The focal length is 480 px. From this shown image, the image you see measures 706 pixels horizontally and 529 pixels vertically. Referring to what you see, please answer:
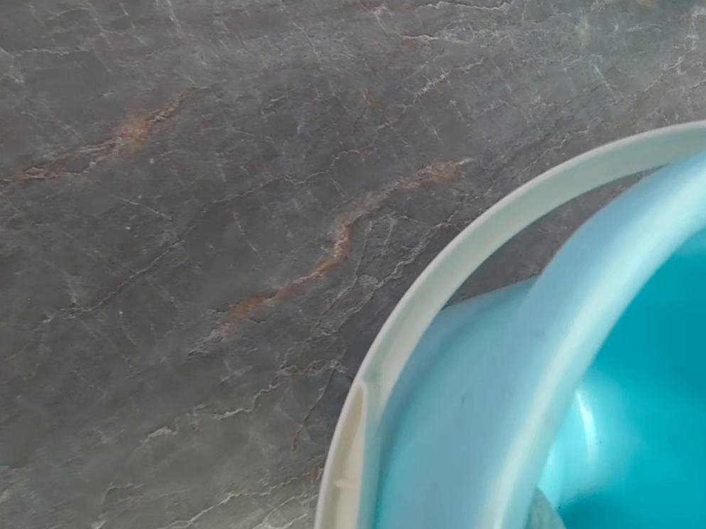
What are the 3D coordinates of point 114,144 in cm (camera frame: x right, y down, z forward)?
(-11.5, -5.4, 27.3)

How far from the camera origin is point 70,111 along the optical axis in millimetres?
273

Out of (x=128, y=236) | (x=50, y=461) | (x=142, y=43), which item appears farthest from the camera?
(x=142, y=43)

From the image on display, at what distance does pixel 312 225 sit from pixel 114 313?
10.4 cm

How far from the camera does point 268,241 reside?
0.274 m

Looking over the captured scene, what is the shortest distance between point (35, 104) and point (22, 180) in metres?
0.037

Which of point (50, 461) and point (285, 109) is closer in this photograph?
point (50, 461)

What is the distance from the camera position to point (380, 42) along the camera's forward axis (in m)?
0.313

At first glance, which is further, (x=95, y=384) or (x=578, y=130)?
(x=578, y=130)

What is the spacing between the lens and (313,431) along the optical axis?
10.01 inches

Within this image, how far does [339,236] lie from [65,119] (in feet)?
0.460

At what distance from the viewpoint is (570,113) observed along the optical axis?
0.328 m

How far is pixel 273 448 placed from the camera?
0.250m

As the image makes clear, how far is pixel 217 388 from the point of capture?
0.829ft

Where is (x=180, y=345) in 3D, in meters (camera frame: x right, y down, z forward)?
(-0.082, 0.039, 0.255)

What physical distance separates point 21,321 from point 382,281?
6.63 inches

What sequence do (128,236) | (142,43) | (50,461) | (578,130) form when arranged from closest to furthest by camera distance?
1. (50,461)
2. (128,236)
3. (142,43)
4. (578,130)

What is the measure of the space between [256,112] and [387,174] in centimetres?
7.8

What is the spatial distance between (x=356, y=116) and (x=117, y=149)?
0.409 ft

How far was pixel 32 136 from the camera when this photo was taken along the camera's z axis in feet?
0.878

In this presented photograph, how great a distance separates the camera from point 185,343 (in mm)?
256

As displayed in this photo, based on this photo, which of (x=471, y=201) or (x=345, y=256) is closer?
(x=345, y=256)

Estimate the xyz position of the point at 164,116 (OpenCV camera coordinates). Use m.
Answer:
(-0.094, -0.070, 0.280)
